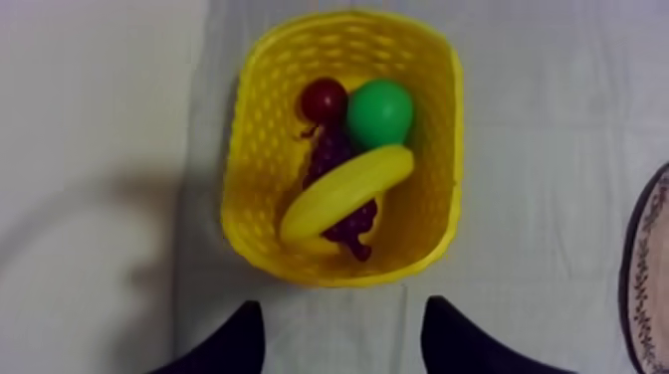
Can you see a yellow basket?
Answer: Yes.
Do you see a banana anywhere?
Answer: Yes.
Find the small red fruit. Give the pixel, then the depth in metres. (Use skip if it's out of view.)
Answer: (324, 98), 0.350 m
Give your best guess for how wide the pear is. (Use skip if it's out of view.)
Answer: skip
